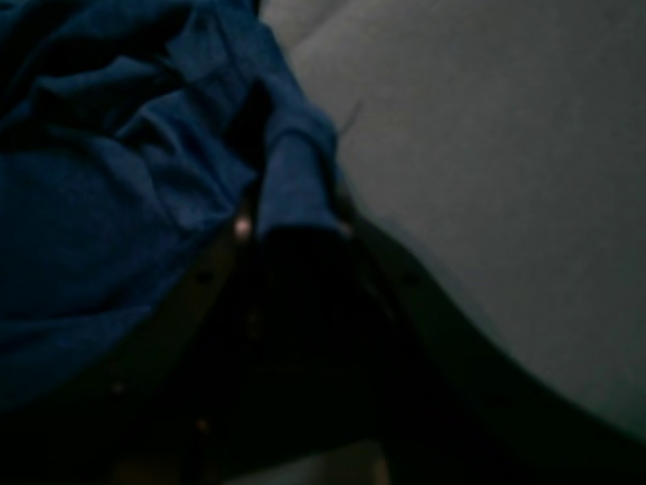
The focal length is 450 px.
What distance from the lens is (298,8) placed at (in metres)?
0.173

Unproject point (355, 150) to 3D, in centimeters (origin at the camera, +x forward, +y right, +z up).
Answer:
(15.8, 1.1, 3.3)

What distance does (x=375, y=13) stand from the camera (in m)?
0.157

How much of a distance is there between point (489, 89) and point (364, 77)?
0.043m

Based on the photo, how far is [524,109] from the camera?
13.3cm

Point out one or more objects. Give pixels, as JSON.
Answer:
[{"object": "t-shirt", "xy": [29, 209]}]

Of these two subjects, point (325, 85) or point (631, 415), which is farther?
point (325, 85)

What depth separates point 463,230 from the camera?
0.140 meters

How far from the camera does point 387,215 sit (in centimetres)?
15.1

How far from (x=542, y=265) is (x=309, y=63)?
0.357ft

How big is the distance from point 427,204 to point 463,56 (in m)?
0.048

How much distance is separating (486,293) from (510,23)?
82 mm

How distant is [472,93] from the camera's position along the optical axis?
0.140m

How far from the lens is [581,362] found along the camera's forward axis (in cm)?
12.4

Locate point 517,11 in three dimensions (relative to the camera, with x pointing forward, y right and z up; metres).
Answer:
(0.135, 0.059, 0.070)

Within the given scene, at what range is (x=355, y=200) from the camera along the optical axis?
157 mm
